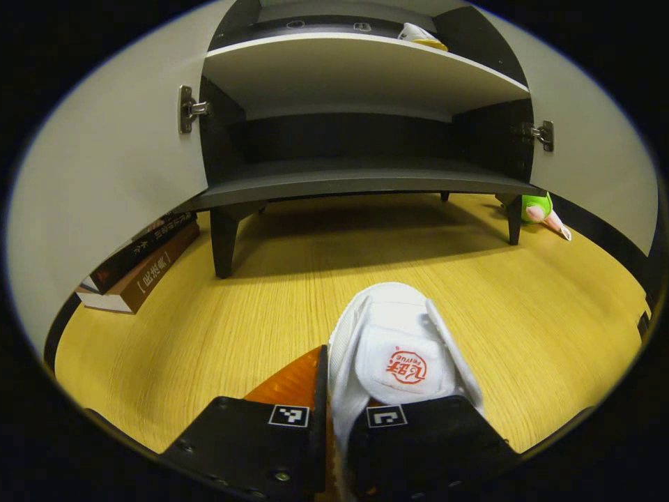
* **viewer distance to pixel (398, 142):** 416 mm
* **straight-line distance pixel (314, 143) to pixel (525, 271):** 457 mm
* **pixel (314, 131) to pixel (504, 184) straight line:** 358 mm
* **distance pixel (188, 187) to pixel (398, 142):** 421 mm
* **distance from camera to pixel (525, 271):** 229 mm
